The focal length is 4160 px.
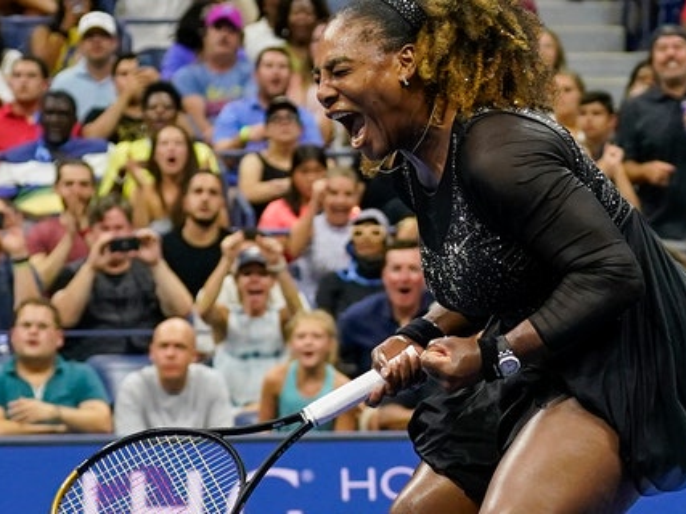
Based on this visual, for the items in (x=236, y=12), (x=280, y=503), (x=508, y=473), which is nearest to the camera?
(x=508, y=473)

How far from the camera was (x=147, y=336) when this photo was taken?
1726 cm

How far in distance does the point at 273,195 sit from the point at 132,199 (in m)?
1.02

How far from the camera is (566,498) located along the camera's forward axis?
8345mm

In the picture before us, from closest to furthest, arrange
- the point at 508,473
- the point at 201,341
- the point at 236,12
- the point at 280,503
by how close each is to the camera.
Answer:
the point at 508,473 → the point at 280,503 → the point at 201,341 → the point at 236,12

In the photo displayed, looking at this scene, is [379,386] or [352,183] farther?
[352,183]

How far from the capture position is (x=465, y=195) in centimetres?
853

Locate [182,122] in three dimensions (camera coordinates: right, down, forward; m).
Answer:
(-0.78, -0.65, 20.09)

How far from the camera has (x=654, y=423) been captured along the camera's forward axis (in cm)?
865

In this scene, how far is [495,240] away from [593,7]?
56.0 ft

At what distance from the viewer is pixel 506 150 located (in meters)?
8.30

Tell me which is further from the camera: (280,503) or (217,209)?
(217,209)

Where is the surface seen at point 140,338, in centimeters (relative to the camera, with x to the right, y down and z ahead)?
(-84, 34, 1733)

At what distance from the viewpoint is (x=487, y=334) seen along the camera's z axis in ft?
28.7

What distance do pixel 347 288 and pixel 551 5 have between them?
7.97m

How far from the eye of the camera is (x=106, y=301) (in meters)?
17.4

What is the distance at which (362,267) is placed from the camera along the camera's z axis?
17630 millimetres

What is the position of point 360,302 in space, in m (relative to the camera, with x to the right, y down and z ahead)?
(0.07, 0.19, 16.98)

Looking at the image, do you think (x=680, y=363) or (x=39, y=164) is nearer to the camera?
(x=680, y=363)

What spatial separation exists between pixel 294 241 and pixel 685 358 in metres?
9.68

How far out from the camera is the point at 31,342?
52.3 ft

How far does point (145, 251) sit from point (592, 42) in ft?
26.7

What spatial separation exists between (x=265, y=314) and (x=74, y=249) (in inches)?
60.2
